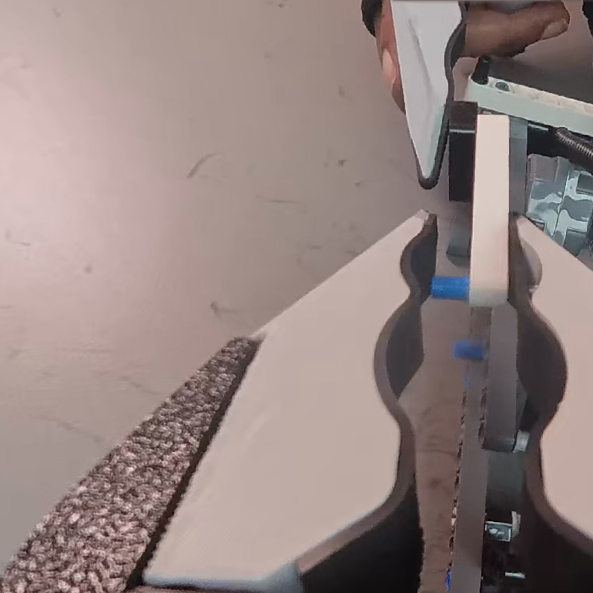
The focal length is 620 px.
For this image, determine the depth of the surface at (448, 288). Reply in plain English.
About 133 millimetres.
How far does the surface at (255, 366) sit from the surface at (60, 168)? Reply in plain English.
Best guess: 177 millimetres.
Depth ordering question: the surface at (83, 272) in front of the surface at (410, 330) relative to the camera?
no
